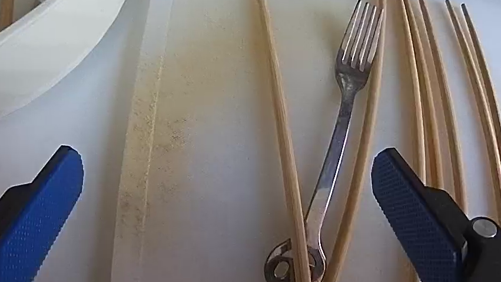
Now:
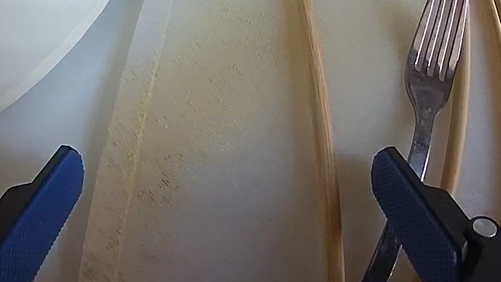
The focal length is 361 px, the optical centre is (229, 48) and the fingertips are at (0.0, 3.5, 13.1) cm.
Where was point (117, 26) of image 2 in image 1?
[126, 29]
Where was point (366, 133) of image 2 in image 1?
[308, 104]
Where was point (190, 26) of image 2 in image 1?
[184, 31]
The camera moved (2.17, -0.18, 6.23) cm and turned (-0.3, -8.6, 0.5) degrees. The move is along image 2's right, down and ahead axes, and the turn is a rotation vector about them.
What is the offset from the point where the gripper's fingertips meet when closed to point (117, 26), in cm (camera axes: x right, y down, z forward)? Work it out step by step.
Same point in image 1: (126, 29)
Lens distortion: small
With the camera's turn undone = (126, 29) rotated by (0.3, 8.6, -0.5) degrees = (182, 28)
Parallax in x = 182 - 117 = 65 px
Pixels from centre = 182 - 229 = -47 px
Depth = (focal length * move right - pixels from centre * move ahead) / parallax = (361 * 2.17 - (-47) * 6.23) / 65 = (783.37 - (-292.81)) / 65 = 1076.18 / 65 = 16.6 cm
Right of the camera: about -5.3 cm
Down from the camera: about -1.0 cm
From the fingertips = (right, down, depth) - fingertips = (-5.3, -1.0, 16.6) - (0.0, 3.5, 13.1) = (-5.3, -4.5, 3.5) cm
Between the fingers? no
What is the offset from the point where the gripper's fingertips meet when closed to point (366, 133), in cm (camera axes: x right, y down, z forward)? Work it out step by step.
Same point in image 1: (308, 104)
Lens distortion: too large to triangulate
Depth by eye: about 12.2 cm
Right of the camera: about 5.0 cm
Down from the camera: about 3.1 cm
From the fingertips = (right, down, depth) - fingertips = (5.0, 3.1, 12.2) - (0.0, 3.5, 13.1) = (5.0, -0.4, -0.9) cm
Between the fingers? maybe
